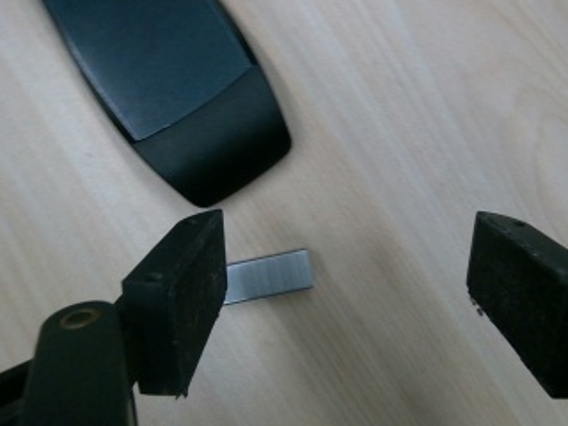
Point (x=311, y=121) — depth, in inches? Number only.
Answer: 5.3
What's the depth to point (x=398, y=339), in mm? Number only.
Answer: 130
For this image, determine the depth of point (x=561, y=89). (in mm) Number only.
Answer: 132
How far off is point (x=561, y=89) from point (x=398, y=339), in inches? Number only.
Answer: 4.2
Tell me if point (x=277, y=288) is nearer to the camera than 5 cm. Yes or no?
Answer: No
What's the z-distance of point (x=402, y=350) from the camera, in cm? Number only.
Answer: 13.0
